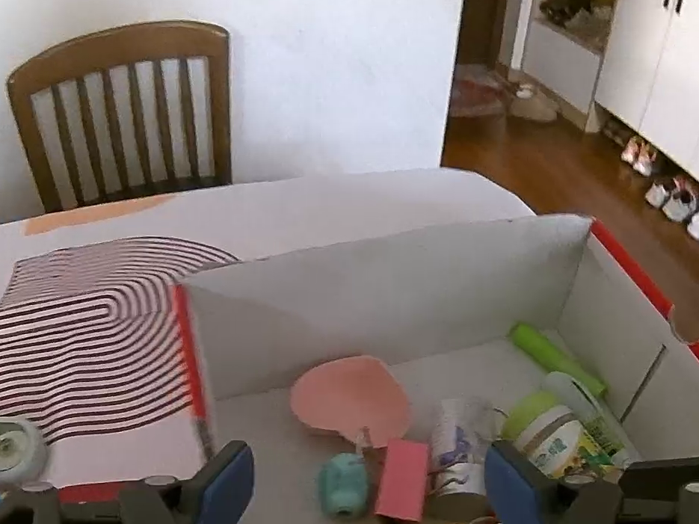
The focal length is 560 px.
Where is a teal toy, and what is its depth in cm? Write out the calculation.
Pixel: (343, 484)
Endpoints: (317, 485), (370, 485)
Apparent span = 370 - 317 = 53 px
True span ~ 3.0 cm
Depth = focal length * true span / apparent span = 560 * 3.0 / 53 = 31.7 cm
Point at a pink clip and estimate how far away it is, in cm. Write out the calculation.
Pixel: (400, 481)
Endpoints: (380, 476), (427, 484)
Apparent span = sqrt((427 - 380)**2 + (484 - 476)**2) = 48 px
True span ~ 2.6 cm
Depth = focal length * true span / apparent span = 560 * 2.6 / 48 = 30.3 cm
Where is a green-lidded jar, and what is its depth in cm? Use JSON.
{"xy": [555, 436], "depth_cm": 30.8}
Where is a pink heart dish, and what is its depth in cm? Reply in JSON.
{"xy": [349, 395], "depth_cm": 34.8}
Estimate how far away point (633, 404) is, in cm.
35.2
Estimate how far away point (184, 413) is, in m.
0.353
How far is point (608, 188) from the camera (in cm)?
213.2
